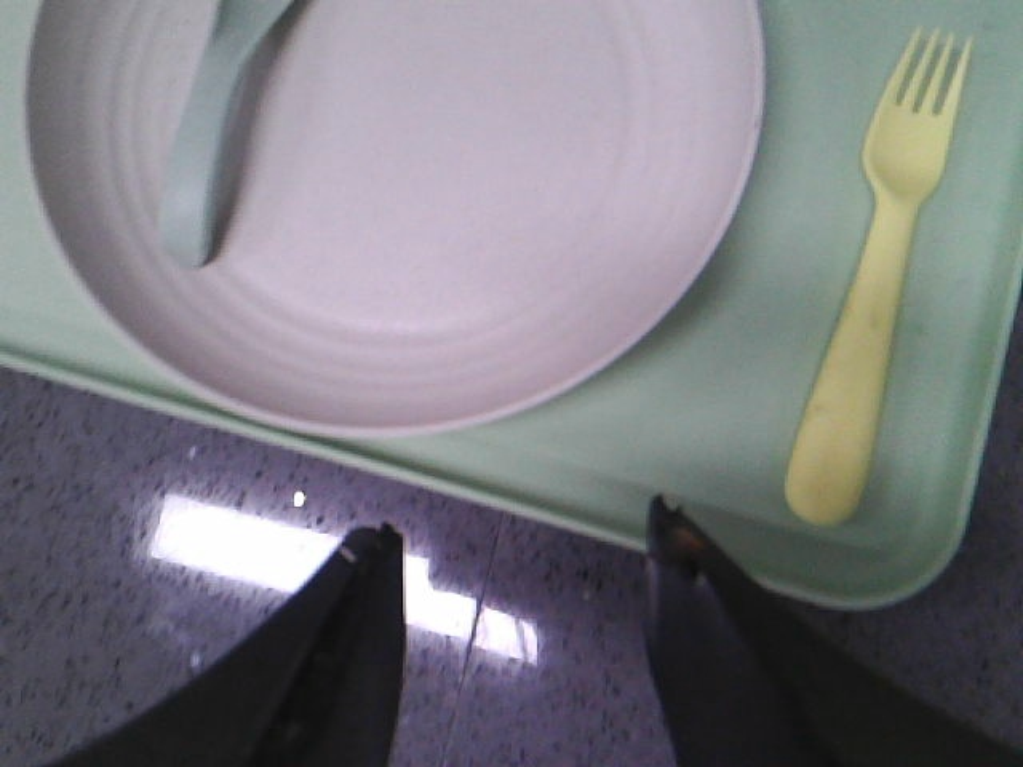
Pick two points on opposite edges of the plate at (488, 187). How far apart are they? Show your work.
Physical span ≈ 20.5 cm
Edge pixels: (50, 218), (729, 218)
Span in the image = 729 - 50 = 679 px
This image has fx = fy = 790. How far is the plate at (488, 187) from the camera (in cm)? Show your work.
Depth = focal length * physical span / span in the image = 790 * 20.5 / 679 = 23.9 cm
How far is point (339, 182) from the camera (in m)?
0.27
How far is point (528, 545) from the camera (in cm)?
25.1
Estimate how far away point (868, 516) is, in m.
0.24
